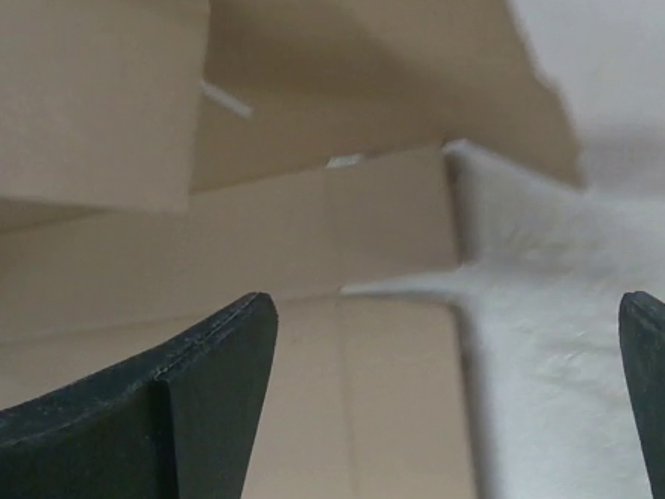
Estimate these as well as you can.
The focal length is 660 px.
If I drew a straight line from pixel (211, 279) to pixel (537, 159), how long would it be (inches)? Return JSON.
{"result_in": 6.6}
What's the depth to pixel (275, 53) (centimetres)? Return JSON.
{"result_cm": 19.7}
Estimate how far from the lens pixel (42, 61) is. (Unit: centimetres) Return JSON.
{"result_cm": 14.7}
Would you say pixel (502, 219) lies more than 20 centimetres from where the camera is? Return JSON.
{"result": true}
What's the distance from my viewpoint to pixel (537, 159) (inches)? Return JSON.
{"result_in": 10.0}
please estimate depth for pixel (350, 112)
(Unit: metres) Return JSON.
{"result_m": 0.250}
